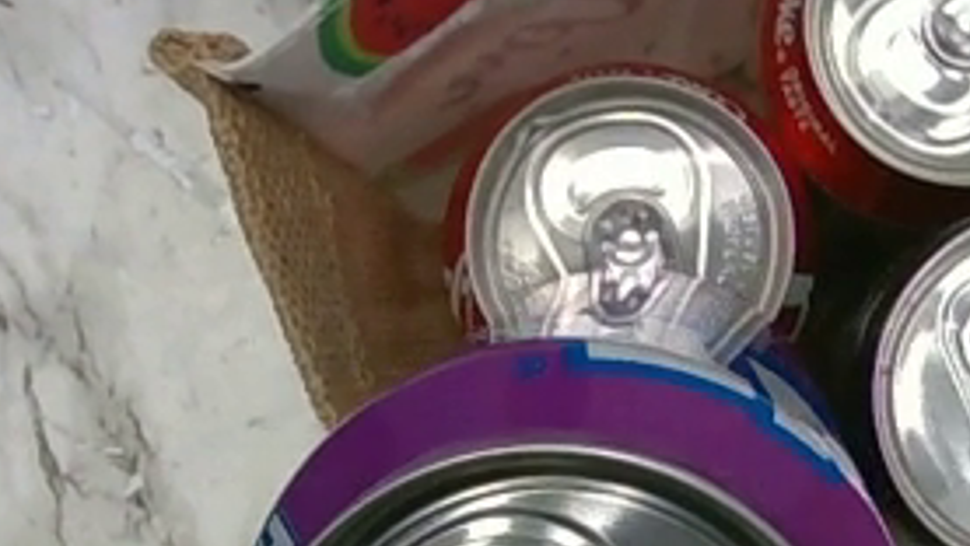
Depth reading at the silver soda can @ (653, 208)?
22.4 centimetres.
